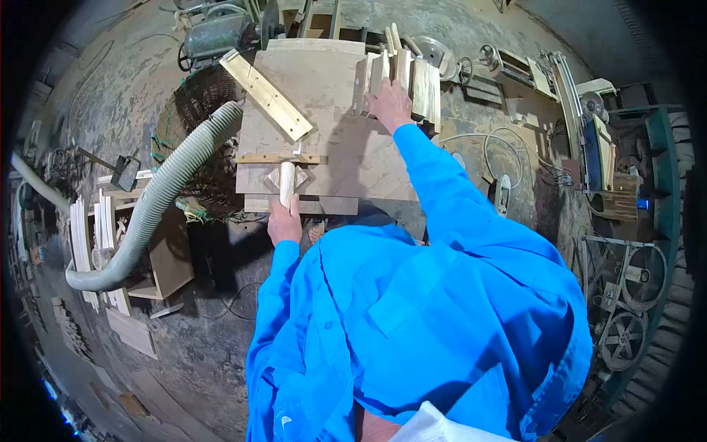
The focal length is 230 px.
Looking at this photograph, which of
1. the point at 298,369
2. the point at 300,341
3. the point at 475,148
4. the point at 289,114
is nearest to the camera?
the point at 298,369

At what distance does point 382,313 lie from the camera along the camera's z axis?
9.10 inches

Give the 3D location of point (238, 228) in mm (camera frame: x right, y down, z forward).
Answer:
(-770, 36, 1357)

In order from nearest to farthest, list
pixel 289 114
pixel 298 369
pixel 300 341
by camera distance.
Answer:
pixel 298 369 → pixel 300 341 → pixel 289 114

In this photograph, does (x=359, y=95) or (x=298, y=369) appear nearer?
(x=298, y=369)

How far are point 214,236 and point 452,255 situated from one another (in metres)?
1.450

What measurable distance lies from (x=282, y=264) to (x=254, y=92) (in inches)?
19.87

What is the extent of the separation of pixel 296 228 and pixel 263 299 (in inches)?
8.00

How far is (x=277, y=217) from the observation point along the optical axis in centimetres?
56.0

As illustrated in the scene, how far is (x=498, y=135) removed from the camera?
162.5 cm

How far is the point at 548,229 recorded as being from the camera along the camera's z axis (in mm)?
1774

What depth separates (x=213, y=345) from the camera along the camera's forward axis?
143.5 centimetres

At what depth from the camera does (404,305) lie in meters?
0.225

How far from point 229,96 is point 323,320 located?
1.343 m

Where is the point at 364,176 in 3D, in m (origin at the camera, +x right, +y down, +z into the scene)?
(0.027, -0.131, 0.640)

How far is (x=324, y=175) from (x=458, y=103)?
5.073ft

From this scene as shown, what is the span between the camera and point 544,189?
5.622 feet

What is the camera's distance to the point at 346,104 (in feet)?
1.994

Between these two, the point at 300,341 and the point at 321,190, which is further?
the point at 321,190

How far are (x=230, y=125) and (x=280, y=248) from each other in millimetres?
598

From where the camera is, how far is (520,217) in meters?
1.714

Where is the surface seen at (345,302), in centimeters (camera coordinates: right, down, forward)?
(-1.2, 10.4, 28.2)

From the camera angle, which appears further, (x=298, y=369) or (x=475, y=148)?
(x=475, y=148)
